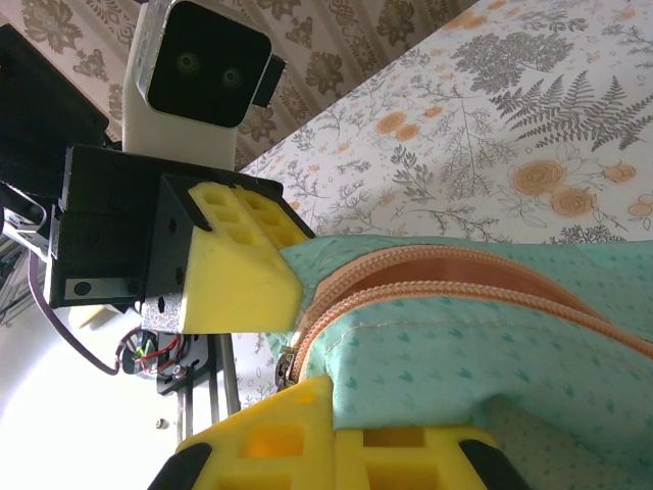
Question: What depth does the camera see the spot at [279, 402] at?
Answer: 8 cm

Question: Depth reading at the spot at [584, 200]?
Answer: 30 cm

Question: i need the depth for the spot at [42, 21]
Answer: 52 cm

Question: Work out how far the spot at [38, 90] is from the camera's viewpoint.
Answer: 19 cm

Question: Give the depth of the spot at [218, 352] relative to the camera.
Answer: 40 cm

